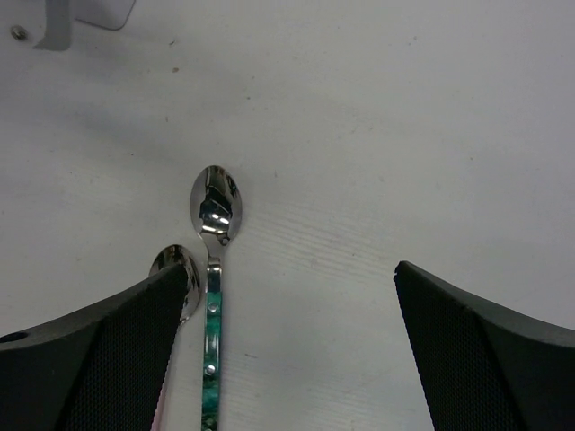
In a left-right flipped copy of this picture, which side would the white bracket at (54, 22) be on relative to the teal-handled spoon at (216, 211), left or right?
right
If arms enter from the left and right edges of the photo and the nearer arm always does the grasp, should the left arm take the white bracket at (54, 22)?
yes
Is the teal-handled spoon at (216, 211) inside a full-height crop that spans from the image's right edge to the gripper?
no
With equal real widths, which would appear narrower in the image: the teal-handled spoon at (216, 211) or the white bracket at (54, 22)?
the teal-handled spoon
Which direction should the teal-handled spoon at (216, 211) be pushed, toward the camera or away from the camera, so it ends up the same distance from the lens as the white bracket at (54, 22)?
toward the camera
